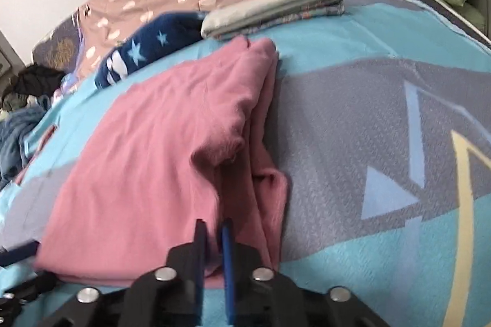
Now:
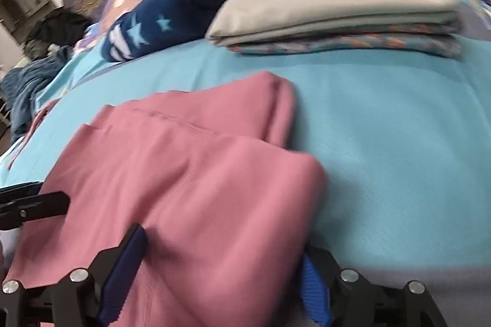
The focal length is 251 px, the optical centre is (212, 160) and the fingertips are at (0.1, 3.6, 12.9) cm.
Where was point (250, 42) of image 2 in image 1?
[227, 32]
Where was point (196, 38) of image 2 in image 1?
[183, 46]
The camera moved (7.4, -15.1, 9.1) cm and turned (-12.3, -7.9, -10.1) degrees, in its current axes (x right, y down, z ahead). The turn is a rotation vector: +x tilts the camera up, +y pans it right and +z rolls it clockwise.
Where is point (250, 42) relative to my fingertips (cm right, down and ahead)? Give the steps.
In image 1: (227, 32)
Lens distortion: too large to triangulate
Depth ≈ 19.9 cm
Right of the camera ≈ 3.4 cm
Down from the camera ≈ -10.3 cm
Offset = (right, down, depth) - fingertips = (3.4, -10.3, 19.9) - (0.1, 3.6, 12.9) = (3.3, -13.9, 7.0) cm
Between the fingers? no
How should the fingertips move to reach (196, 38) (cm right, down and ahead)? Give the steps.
In image 1: (183, 46)
Lens distortion: too large to triangulate
Depth ≈ 29.1 cm
Right of the camera ≈ -1.9 cm
Down from the camera ≈ -15.5 cm
Offset = (right, down, depth) - fingertips = (-1.9, -15.5, 29.1) - (0.1, 3.6, 12.9) = (-2.0, -19.1, 16.2) cm
Between the fingers? no
